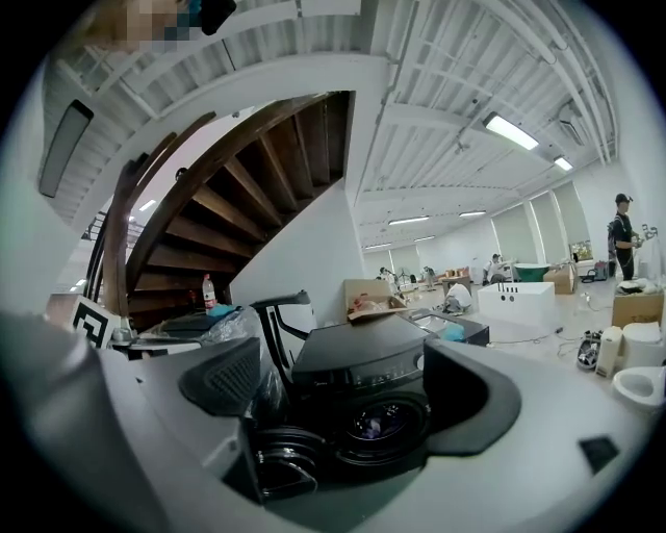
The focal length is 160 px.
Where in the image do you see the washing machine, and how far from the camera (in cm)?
(364, 381), 48.0 cm

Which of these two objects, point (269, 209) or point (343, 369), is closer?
point (343, 369)

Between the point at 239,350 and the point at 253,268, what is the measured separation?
203.7cm

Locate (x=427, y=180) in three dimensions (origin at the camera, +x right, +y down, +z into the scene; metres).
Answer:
(1.667, -1.594, 2.515)

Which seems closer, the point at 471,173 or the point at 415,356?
the point at 415,356

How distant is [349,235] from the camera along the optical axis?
2.001 metres

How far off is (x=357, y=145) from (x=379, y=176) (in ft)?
3.627

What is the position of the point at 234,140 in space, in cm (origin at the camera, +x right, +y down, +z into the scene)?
(-59.7, -72.5, 66.6)

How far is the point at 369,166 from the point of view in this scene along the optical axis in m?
1.644

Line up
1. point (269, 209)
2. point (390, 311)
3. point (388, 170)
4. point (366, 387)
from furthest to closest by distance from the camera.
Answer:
1. point (388, 170)
2. point (269, 209)
3. point (390, 311)
4. point (366, 387)

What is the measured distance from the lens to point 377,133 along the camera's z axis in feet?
3.793

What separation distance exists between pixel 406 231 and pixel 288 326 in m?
4.008

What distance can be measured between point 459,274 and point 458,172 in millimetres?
3309

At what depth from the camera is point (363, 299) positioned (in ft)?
4.495

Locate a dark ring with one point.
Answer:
[280, 468]

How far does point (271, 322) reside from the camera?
4.293ft

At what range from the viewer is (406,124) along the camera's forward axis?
1.232 m

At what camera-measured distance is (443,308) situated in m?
3.592

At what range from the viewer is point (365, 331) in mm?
806
